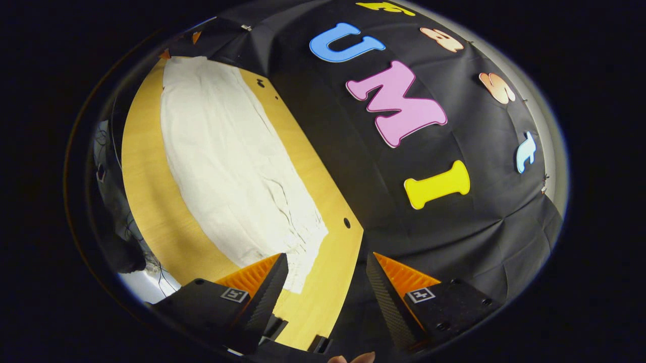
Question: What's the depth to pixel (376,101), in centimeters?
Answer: Its depth is about 59.5 centimeters.

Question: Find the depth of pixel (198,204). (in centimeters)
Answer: Around 21.6 centimeters.

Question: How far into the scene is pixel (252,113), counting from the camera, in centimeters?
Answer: Maybe 49.0 centimeters.

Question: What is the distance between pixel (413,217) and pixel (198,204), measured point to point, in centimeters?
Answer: I'd say 84.5 centimeters.

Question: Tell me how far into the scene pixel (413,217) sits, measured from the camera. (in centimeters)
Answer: It's roughly 71.6 centimeters from the lens.

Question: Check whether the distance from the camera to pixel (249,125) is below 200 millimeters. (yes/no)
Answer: no

